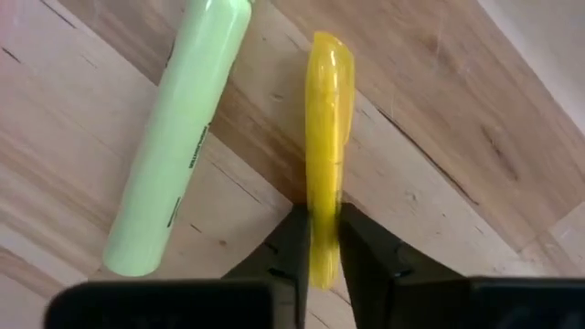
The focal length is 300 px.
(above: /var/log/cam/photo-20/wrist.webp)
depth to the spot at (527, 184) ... 8.4 centimetres
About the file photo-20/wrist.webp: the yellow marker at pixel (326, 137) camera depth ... 7.6 centimetres
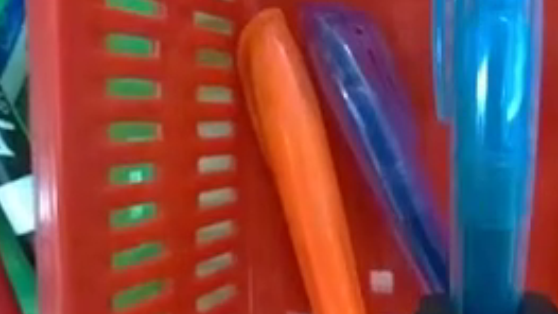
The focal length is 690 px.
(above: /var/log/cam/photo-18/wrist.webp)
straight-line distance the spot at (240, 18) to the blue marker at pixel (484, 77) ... 8.6 centimetres
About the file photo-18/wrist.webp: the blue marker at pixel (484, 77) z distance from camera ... 7.6 centimetres
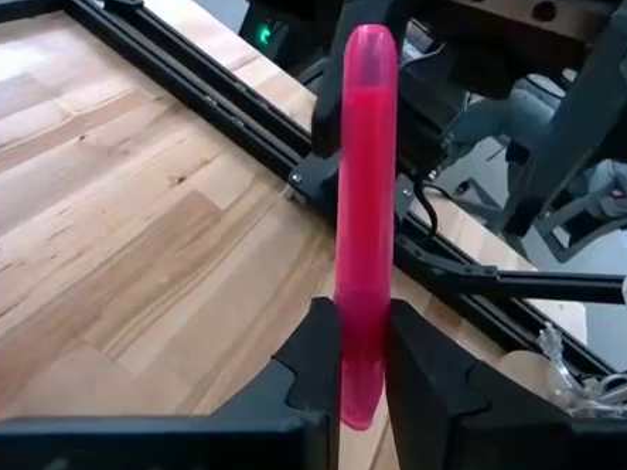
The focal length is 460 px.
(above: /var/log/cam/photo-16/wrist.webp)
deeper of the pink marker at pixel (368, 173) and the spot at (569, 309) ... The spot at (569, 309)
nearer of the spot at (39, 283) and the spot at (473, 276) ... The spot at (39, 283)
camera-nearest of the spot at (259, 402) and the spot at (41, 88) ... The spot at (259, 402)
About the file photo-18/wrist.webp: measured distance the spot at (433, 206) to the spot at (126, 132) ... 6.1 centimetres
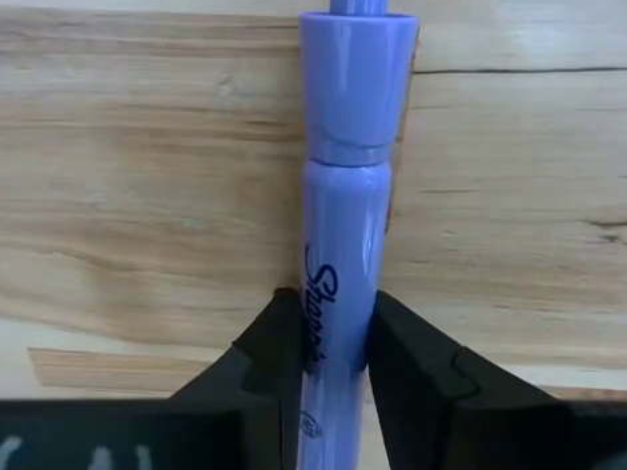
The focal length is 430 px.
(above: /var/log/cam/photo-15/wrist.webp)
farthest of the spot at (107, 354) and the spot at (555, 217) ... The spot at (107, 354)
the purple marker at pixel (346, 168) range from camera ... 6.5 centimetres
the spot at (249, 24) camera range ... 6.9 centimetres
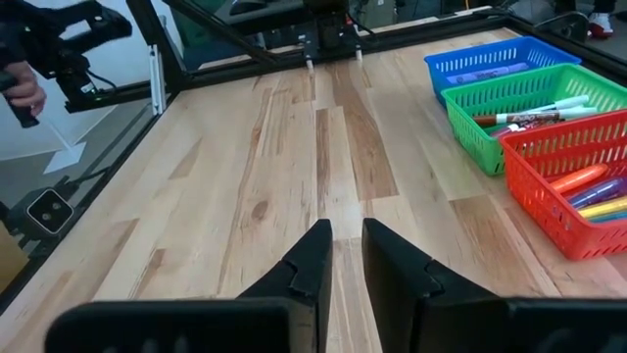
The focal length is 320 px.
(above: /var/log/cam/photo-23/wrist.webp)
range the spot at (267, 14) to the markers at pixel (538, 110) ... 82.1 centimetres
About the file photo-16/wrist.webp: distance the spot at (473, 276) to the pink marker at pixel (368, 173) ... 41.8 centimetres
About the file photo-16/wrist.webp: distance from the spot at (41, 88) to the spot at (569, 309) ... 64.7 centimetres
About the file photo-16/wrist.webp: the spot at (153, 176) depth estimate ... 41.7 centimetres
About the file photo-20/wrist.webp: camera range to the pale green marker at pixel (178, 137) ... 7.1 centimetres
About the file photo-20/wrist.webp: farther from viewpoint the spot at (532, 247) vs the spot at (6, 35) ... The spot at (532, 247)
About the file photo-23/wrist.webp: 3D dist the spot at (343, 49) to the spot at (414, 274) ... 66.8 centimetres
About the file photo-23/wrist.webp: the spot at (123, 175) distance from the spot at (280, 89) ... 31.1 centimetres
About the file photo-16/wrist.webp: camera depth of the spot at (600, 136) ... 9.0 centimetres
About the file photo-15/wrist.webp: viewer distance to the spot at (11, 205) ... 8.7 centimetres
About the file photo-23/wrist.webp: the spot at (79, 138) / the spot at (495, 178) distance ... 326.7 centimetres
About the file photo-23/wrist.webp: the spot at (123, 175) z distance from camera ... 47.6 centimetres
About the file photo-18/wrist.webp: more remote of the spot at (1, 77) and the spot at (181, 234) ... The spot at (1, 77)
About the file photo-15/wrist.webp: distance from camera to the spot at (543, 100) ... 7.2 centimetres
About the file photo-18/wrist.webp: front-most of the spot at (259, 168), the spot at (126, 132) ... The spot at (126, 132)
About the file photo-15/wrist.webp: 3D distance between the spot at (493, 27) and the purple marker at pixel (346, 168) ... 3.2 centimetres
